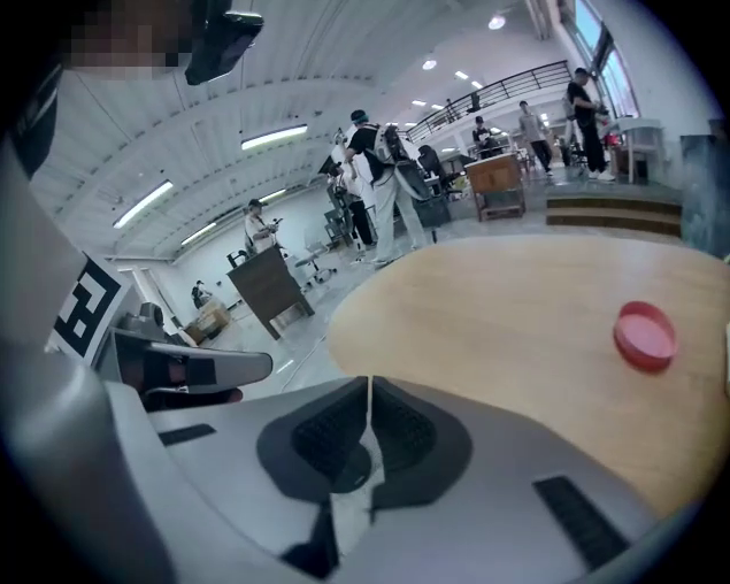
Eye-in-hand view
Which of the point at (x=268, y=181) and the point at (x=275, y=330) is the camera farther from?
[A] the point at (x=268, y=181)
[B] the point at (x=275, y=330)
Answer: A
Which of the point at (x=458, y=271) and the point at (x=391, y=344) is the camera farther from?
[A] the point at (x=391, y=344)
[B] the point at (x=458, y=271)
Answer: B
Which of the point at (x=302, y=146) and the point at (x=477, y=181) is the camera farther from?
[A] the point at (x=302, y=146)
[B] the point at (x=477, y=181)
Answer: A
From where this photo was taken, how far away is the point at (x=314, y=243)?
[A] 2.66 m
[B] 1.46 m
[C] 4.85 m
Answer: A
